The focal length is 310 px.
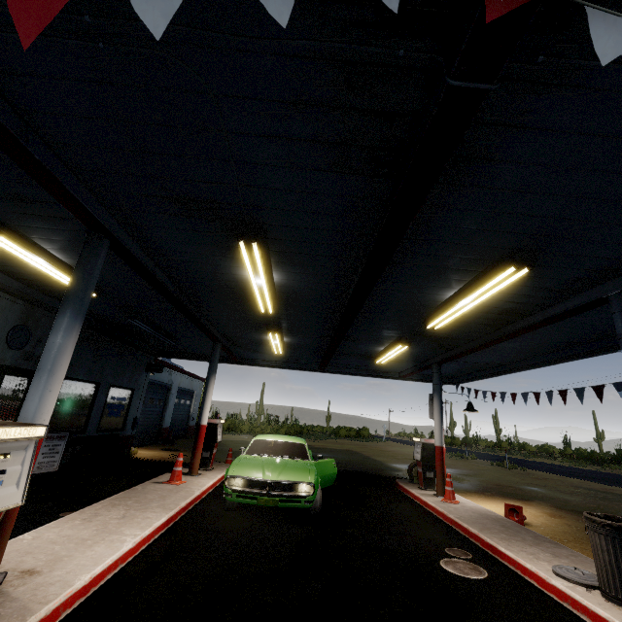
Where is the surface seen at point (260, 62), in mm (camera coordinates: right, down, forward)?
(-346, -1715, 2148)

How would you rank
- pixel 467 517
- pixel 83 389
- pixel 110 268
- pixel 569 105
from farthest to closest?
pixel 83 389 → pixel 467 517 → pixel 110 268 → pixel 569 105

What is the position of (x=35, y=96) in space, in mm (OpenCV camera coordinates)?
(-2256, -1755, 2547)

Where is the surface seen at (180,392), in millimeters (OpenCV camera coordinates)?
(-8446, 5243, 20094)

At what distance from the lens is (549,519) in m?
8.17

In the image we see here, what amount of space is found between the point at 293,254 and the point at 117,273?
145 inches

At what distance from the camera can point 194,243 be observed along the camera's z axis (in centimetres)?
459

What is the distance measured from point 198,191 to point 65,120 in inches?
48.1

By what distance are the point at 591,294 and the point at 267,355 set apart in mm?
10147

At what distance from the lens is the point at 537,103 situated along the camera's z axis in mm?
2246

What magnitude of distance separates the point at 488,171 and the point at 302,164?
1720 millimetres

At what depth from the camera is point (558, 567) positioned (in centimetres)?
465

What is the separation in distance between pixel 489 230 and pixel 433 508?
7.49 meters

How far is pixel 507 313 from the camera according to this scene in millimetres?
6105

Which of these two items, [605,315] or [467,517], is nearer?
[605,315]

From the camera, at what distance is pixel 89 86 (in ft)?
7.96

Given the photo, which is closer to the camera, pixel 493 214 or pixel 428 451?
pixel 493 214

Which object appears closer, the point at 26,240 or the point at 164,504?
the point at 26,240

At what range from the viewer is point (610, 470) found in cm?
2566

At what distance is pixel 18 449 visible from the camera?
287 cm

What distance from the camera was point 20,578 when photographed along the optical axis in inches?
127

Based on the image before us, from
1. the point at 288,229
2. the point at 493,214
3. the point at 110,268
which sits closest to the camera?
the point at 493,214

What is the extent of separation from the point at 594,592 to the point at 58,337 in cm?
752
